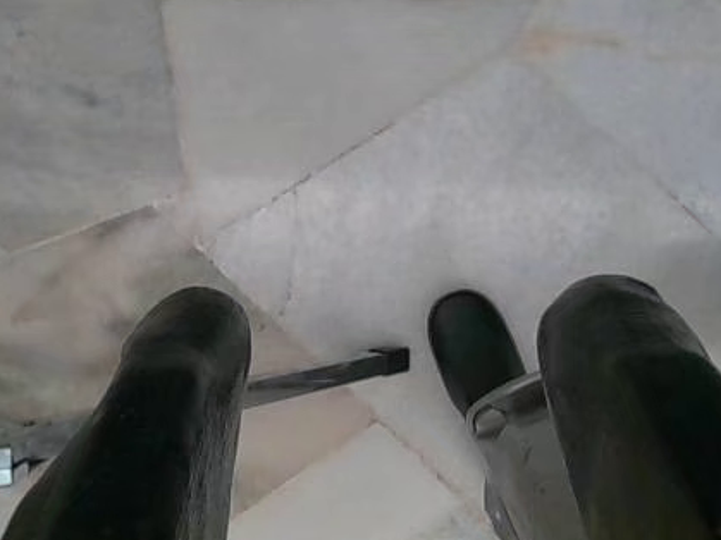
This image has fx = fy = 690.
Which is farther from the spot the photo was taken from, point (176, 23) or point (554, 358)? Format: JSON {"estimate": "point (176, 23)"}
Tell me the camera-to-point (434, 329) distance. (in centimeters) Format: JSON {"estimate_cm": 61.6}
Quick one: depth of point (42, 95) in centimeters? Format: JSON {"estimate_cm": 63.9}
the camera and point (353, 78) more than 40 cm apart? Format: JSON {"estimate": true}
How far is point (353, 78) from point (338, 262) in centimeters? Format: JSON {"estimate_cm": 16.3}
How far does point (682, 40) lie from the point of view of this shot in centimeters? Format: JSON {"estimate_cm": 59.1}
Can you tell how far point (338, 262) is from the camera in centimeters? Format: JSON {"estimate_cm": 62.6}
